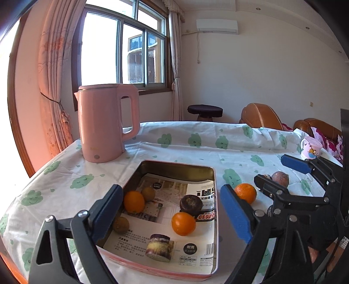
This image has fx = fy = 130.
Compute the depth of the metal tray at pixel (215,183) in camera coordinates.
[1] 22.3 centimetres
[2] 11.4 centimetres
1
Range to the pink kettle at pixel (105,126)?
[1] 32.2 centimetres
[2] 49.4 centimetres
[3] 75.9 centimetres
1
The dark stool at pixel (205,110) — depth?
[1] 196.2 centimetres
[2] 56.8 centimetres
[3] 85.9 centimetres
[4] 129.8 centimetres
1
